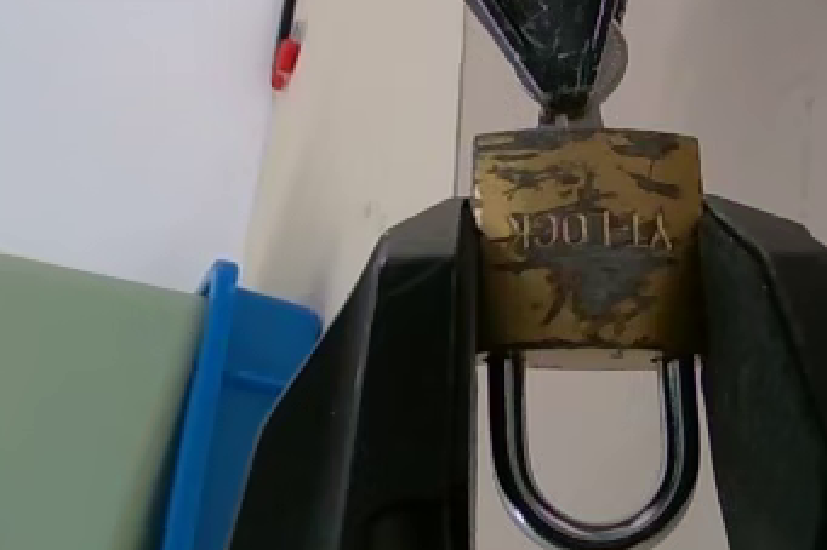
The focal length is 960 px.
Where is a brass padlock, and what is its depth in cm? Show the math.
Pixel: (588, 214)
Opposite edges: (586, 348), (590, 132)
Apparent size = √((590 − 586)² + (348 − 132)²) = 216 px
Actual size ≈ 2.1 cm
Depth = focal length × actual size ÷ apparent size = 960 × 2.1 ÷ 216 = 9.3 cm
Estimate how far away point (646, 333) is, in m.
0.088
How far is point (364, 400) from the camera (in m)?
0.066
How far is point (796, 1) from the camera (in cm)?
20.5
